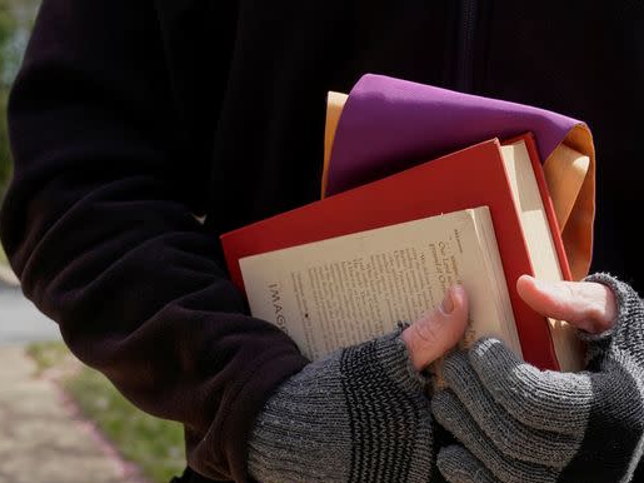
Input: Can you tell if the spot at pixel (572, 50) is more than 300 cm away from the camera? (yes/no)
Output: no
Input: Checking: how far is the gray knit fingerless glove at (555, 414) from my camera right now? I need it in centimeters. Round it.
Output: 102 cm
Input: Which is farther away in this picture, the spot at pixel (334, 69) or the spot at pixel (395, 471)?
Output: the spot at pixel (334, 69)
Input: Given 200 cm, is the red hardcover book at (437, 199) nearer the camera than that? (yes/no)
Output: yes
Input: Roughly how far is the gray knit fingerless glove at (555, 414) from the red hardcover book at (437, 199) in the actual scene? I need it in centimeters. Round it.
Output: 17 cm
Input: What is the distance between the spot at pixel (572, 50) and the spot at pixel (395, 471), measured point to point? I need it in centimeters. Round it.
Output: 35 cm
Input: depth from camera for the spot at pixel (111, 332)
I need it in centimeters. Round it.
Output: 117 cm
